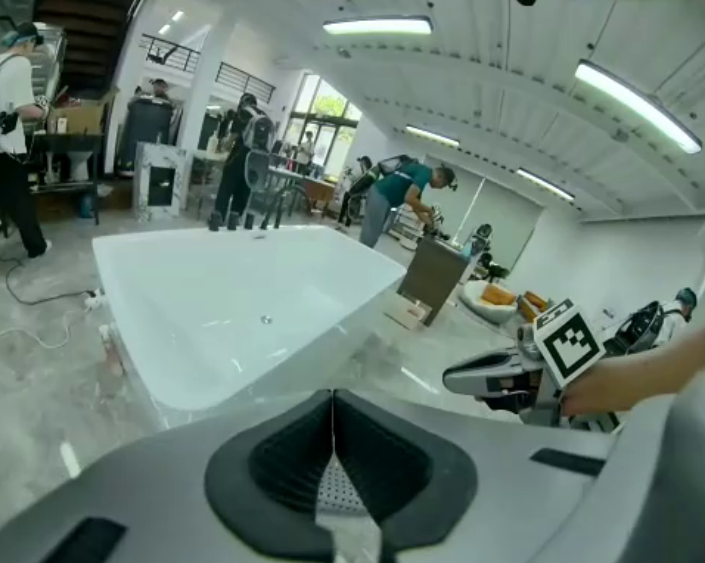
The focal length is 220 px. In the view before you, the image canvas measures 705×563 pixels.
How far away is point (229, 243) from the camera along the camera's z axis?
0.950m

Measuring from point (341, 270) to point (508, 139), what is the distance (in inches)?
172.67

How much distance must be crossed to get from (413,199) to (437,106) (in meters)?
2.915

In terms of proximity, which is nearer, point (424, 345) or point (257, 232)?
point (257, 232)

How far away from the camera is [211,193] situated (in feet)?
8.922

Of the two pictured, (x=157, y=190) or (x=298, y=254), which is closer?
(x=298, y=254)

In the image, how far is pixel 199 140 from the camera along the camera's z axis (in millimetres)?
2151

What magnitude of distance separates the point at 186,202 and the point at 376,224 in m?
2.456

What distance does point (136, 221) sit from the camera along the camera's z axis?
1612 mm

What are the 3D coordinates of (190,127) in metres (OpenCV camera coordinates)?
(-1.848, -1.852, 1.901)

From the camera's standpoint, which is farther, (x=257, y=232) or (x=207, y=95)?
(x=207, y=95)

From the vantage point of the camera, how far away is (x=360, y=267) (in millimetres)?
1572

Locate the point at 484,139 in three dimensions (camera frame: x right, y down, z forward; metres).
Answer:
(2.715, -2.825, 3.770)

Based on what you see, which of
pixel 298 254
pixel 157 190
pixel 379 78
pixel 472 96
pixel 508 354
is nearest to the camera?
pixel 508 354

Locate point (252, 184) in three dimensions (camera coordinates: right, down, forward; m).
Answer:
(-1.083, -1.084, 2.199)

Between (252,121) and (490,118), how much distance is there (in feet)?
12.339

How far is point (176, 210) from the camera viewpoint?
6.423 ft

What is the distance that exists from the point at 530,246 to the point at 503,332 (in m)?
3.313

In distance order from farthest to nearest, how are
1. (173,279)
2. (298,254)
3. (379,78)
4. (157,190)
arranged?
(379,78) > (157,190) > (298,254) > (173,279)

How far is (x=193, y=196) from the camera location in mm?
2463

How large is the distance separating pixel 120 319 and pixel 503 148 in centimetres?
562.0

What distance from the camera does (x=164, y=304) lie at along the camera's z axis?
695 millimetres

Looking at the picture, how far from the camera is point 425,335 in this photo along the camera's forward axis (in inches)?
85.55
